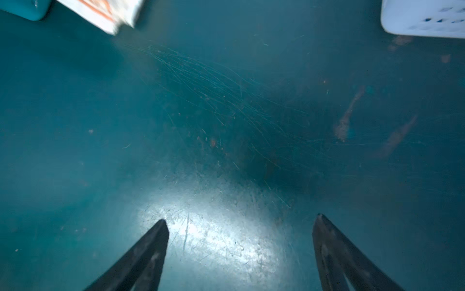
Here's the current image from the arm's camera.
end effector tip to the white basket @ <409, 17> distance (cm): 21.8
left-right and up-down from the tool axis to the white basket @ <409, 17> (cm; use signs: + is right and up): 15.5, 11.1
